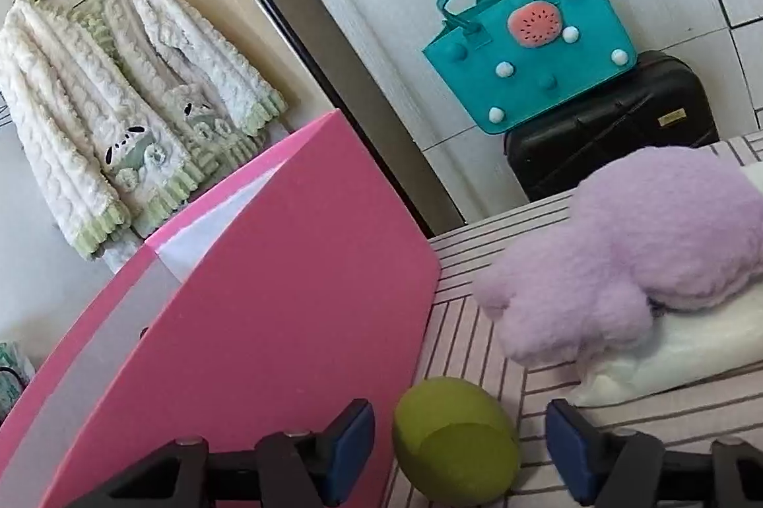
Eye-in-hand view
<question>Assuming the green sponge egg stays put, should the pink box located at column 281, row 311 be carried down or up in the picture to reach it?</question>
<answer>Down</answer>
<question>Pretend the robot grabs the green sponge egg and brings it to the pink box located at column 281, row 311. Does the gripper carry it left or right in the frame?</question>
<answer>Left</answer>
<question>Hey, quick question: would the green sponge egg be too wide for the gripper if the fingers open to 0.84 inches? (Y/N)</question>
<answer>Y</answer>
